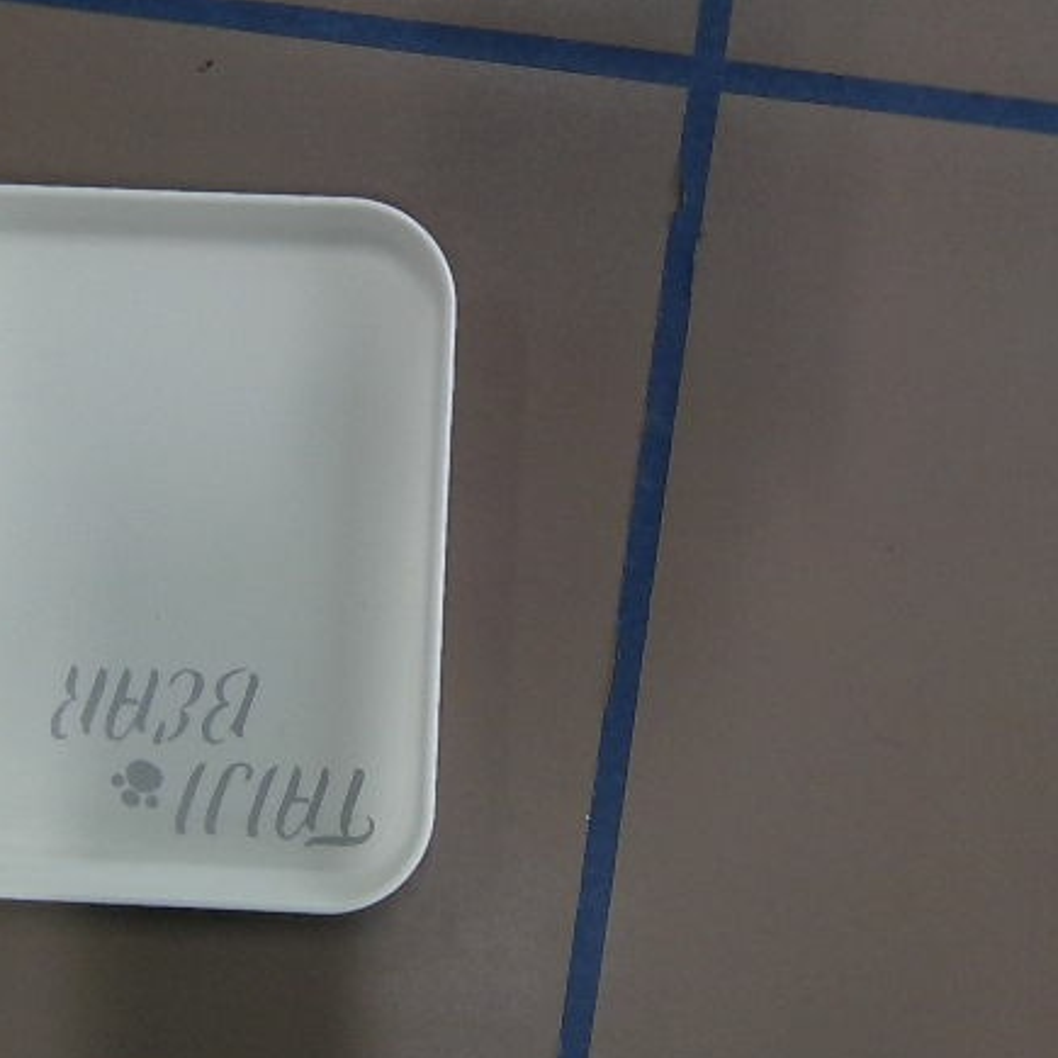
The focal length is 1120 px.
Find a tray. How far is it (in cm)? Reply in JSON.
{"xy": [76, 468], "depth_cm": 36.1}
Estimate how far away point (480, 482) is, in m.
0.36
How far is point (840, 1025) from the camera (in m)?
0.36
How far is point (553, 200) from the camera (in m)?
0.36
